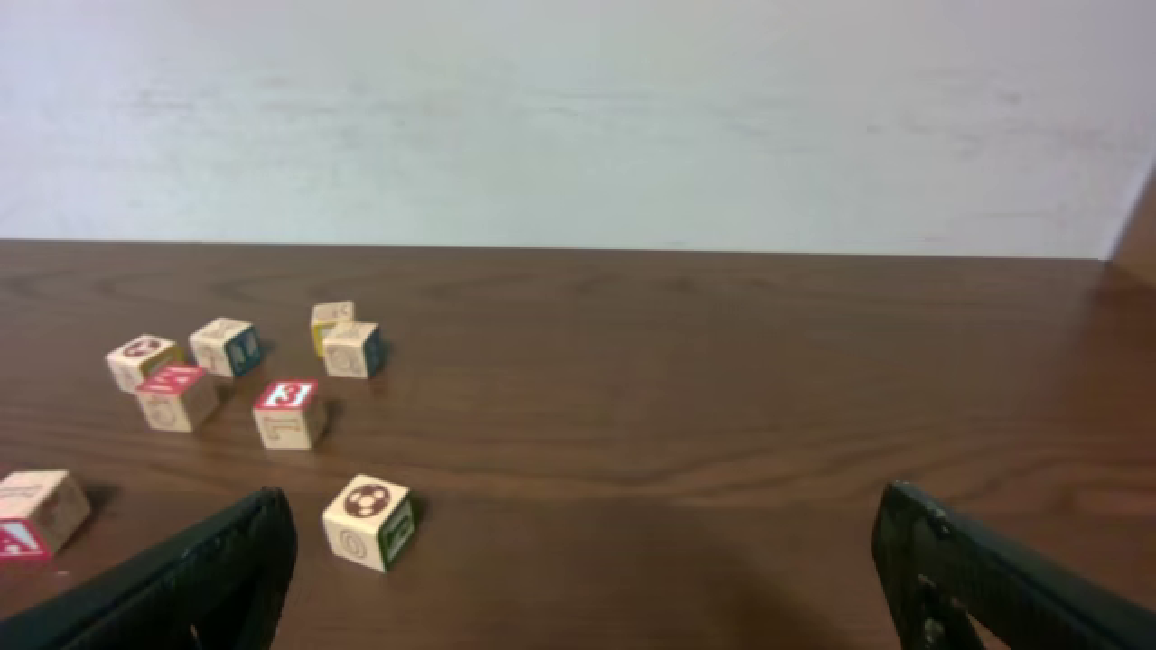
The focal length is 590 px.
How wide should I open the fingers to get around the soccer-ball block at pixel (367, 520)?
Probably around 4.2 cm.

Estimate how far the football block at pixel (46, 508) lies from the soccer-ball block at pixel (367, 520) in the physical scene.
Around 16.0 cm, point to point.

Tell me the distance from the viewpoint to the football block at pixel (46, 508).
It's 28.0 cm away.

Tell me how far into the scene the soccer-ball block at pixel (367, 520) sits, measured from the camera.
Roughly 27.0 cm from the viewpoint.

